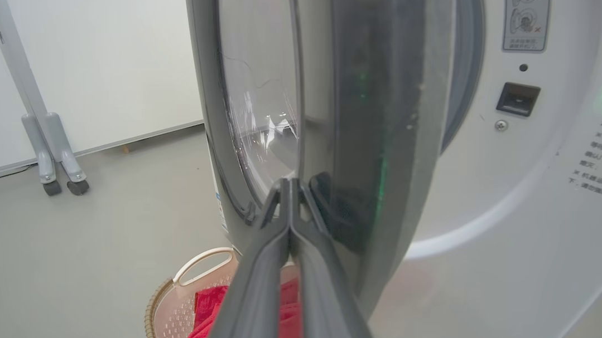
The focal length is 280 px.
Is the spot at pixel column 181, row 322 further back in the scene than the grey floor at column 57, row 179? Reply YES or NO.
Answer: NO
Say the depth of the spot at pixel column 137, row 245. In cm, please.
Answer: 67.3 cm
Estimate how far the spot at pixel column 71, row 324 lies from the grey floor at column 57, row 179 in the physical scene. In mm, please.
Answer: 711 mm
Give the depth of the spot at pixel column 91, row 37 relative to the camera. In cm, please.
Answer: 86.6 cm
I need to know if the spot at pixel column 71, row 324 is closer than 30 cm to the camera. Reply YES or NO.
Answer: NO
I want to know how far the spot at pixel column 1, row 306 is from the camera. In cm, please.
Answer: 48.8 cm
